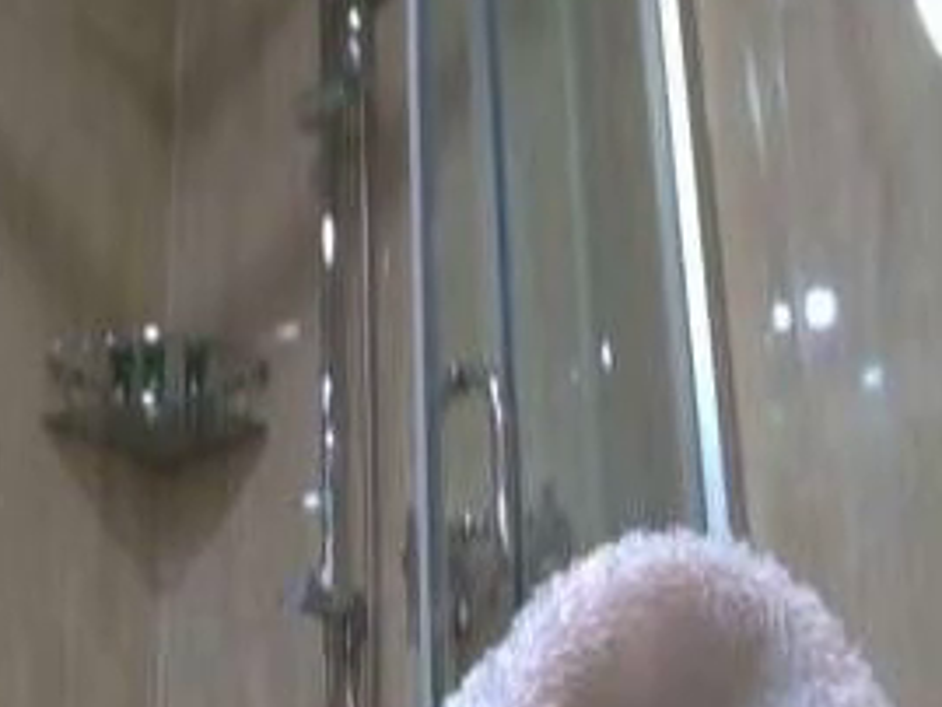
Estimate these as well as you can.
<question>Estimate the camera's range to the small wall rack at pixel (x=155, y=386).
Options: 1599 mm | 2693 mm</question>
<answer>1599 mm</answer>
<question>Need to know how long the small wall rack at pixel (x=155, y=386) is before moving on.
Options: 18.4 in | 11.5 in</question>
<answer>11.5 in</answer>
